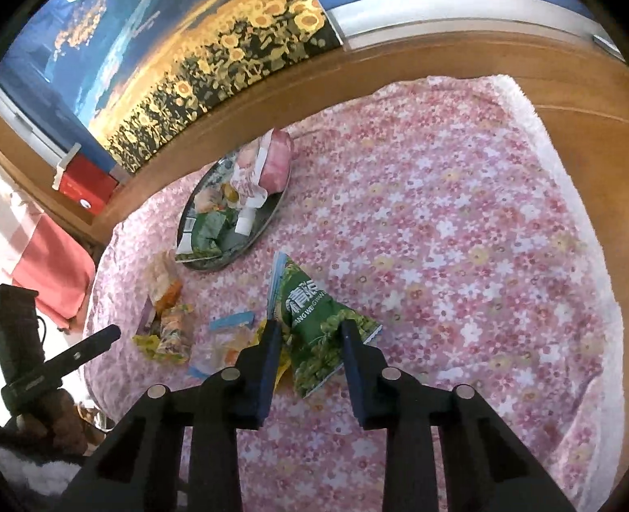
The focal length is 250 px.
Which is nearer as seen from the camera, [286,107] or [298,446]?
[298,446]

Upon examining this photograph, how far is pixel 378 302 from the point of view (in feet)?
0.468

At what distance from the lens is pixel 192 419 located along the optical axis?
0.060 m

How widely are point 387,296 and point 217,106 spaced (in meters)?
0.333

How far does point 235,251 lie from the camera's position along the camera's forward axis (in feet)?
0.723

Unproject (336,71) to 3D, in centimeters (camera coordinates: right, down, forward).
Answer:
(2.2, -18.8, 20.2)

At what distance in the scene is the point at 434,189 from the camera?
0.528 feet

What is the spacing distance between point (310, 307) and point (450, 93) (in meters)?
0.228

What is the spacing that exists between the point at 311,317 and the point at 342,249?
0.065 metres

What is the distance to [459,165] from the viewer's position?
160 millimetres

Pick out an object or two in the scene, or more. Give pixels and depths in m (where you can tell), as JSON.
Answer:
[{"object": "green pea snack bag", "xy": [316, 315], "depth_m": 0.126}, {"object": "red box", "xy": [86, 185]}, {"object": "pink flowered cloth", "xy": [454, 234], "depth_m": 0.138}]

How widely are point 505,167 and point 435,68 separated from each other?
0.126 meters

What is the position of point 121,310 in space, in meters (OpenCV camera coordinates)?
(-0.318, 0.088, 0.311)

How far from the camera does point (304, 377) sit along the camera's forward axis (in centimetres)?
12.7

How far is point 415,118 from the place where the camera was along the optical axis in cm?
19.5

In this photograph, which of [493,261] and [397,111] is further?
[397,111]

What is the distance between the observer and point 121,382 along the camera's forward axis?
0.230m
